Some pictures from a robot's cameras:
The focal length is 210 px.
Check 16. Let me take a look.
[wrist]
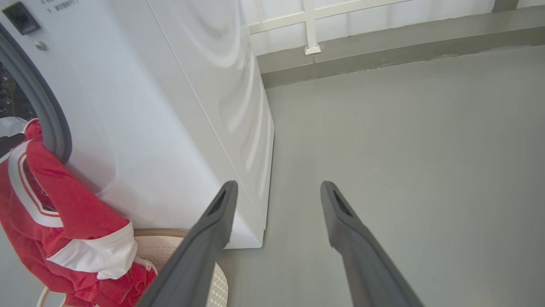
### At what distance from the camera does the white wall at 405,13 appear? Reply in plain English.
In camera coordinates, the white wall at 405,13 has a depth of 103.4 centimetres.

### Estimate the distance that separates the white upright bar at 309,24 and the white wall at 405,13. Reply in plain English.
As the crow flies, the white upright bar at 309,24 to the white wall at 405,13 is 51.2 centimetres.

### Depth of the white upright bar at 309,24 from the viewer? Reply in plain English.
The range from the camera to the white upright bar at 309,24 is 97.4 centimetres.

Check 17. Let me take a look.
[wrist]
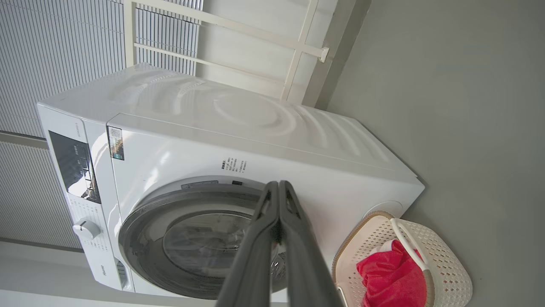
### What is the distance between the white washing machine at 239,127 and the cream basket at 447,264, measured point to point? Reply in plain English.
Straight-line distance, the white washing machine at 239,127 to the cream basket at 447,264: 48.9 centimetres.

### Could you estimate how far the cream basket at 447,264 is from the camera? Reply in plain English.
Seen from the camera, the cream basket at 447,264 lies at a depth of 36.6 centimetres.

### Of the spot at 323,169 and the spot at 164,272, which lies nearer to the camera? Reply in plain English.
Depth-wise, of the spot at 323,169 and the spot at 164,272, the nearer is the spot at 323,169.

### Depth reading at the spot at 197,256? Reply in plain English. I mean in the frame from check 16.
The distance from the camera to the spot at 197,256 is 6.9 centimetres.

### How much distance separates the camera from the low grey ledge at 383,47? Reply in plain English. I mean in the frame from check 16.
The low grey ledge at 383,47 appears at a camera distance of 93.0 centimetres.

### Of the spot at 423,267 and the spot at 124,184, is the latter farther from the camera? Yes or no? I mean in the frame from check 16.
no

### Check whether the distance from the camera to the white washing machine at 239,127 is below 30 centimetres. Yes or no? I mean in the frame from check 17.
no

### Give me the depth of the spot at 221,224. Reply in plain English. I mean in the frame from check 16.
Relative to the camera, the spot at 221,224 sits at a depth of 8.5 centimetres.

